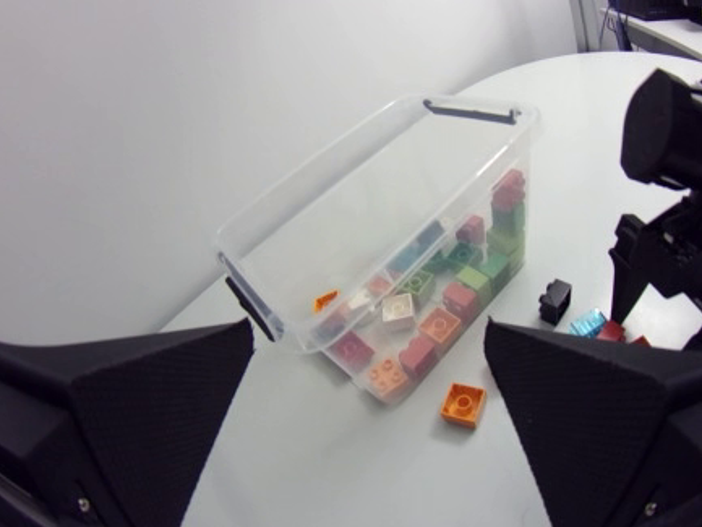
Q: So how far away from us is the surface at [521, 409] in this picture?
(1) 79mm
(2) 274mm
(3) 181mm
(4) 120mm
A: 1
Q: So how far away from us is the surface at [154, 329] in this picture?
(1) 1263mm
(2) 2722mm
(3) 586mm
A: 3
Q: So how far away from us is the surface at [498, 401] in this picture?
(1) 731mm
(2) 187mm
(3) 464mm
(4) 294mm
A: 4
